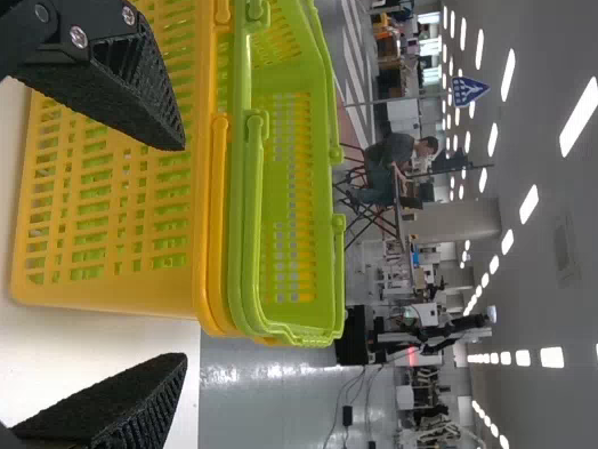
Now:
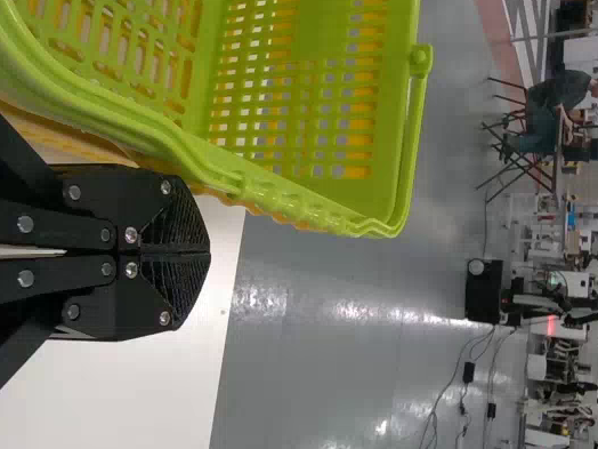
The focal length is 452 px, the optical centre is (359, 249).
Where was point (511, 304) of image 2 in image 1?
[377, 343]
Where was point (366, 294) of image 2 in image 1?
[247, 358]
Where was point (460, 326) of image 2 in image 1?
[334, 372]
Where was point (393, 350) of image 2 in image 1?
[277, 409]
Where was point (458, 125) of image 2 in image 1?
hidden
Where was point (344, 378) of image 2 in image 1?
[235, 448]
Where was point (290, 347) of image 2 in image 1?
hidden
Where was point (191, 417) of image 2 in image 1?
out of view
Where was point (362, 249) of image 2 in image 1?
hidden
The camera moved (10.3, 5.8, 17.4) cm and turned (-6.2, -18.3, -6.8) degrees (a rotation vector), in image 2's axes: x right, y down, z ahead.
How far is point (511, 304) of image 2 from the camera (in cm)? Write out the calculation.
Match in image 1: (377, 343)
Lens distortion: small
With the camera's turn undone = (377, 343) rotated by (6.2, 18.3, 6.8) degrees = (518, 307)
Parallax in x = 518 - 511 = 7 px, too small to triangulate
Depth by eye ≈ 422.2 cm
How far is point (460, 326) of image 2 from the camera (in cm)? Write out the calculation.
Match in image 1: (334, 372)
Lens distortion: small
With the camera's turn undone = (334, 372) rotated by (6.2, 18.3, 6.8) degrees = (468, 328)
Parallax in x = 468 - 460 = 8 px, too small to triangulate
Depth by eye ≈ 413.2 cm
